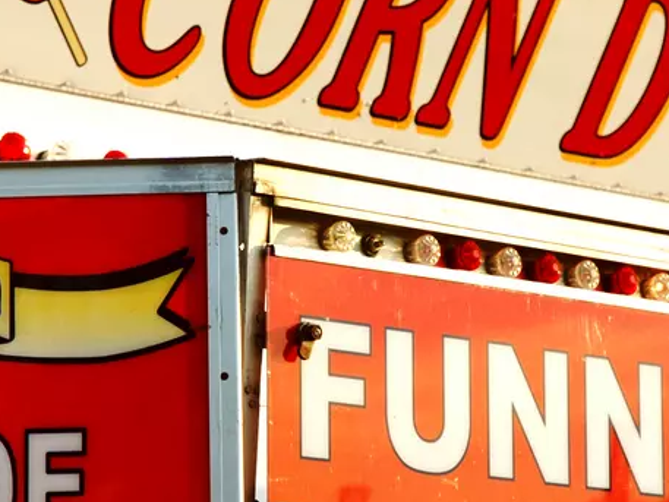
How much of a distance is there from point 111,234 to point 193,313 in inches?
9.0

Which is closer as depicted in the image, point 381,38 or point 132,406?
point 132,406

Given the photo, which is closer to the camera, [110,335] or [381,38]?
[110,335]

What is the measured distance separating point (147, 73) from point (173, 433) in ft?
3.13

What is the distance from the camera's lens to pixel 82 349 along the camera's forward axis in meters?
4.16

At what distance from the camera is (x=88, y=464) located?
4115 mm

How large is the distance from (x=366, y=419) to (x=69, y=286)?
0.76 metres

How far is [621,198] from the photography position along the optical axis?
5.39 meters

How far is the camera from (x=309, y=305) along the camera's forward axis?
448 cm

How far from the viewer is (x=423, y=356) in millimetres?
4670

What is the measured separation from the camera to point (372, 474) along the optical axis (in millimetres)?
4535

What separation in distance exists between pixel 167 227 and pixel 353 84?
2.98 feet

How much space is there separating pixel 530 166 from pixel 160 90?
40.8 inches

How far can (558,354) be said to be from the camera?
4.94 m

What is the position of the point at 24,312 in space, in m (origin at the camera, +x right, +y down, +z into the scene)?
(-0.62, 0.12, 4.17)

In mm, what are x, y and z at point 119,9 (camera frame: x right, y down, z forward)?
(-480, -539, 4636)

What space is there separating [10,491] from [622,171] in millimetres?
2005

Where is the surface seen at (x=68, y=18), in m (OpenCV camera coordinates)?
(-0.59, -0.51, 4.58)

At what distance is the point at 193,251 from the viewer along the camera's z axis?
4204 mm

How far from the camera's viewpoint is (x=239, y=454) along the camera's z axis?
13.6 feet
